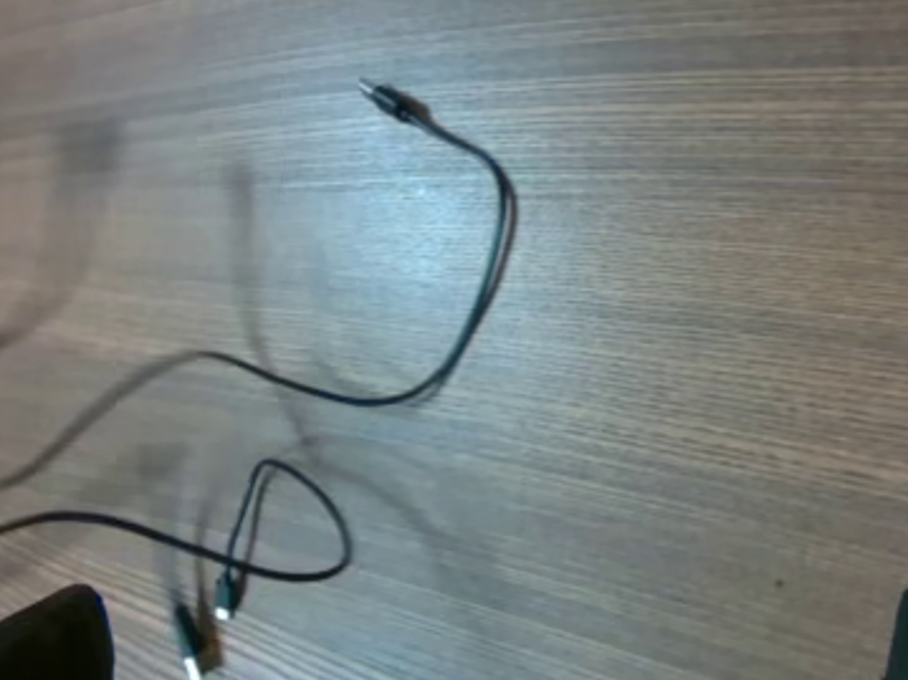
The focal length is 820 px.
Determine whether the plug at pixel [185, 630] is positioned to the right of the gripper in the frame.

No.

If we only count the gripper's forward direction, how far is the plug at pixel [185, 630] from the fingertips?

~26.2 centimetres.

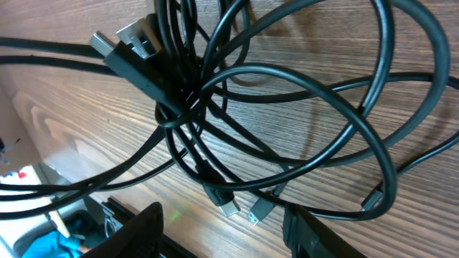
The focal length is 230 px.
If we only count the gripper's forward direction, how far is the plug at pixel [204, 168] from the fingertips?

~1.4 centimetres.

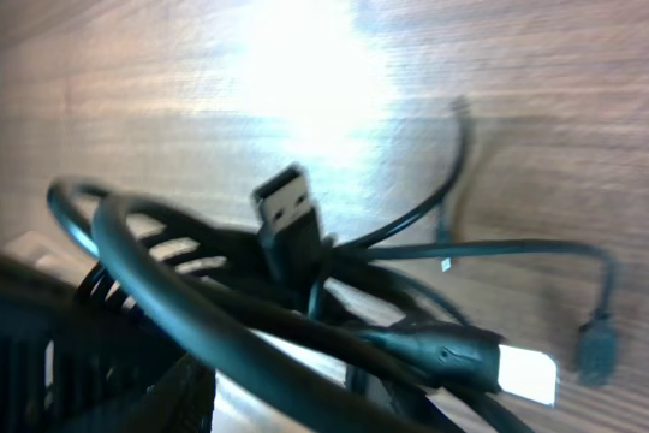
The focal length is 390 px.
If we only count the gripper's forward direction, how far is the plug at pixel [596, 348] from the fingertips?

~7.5 centimetres.

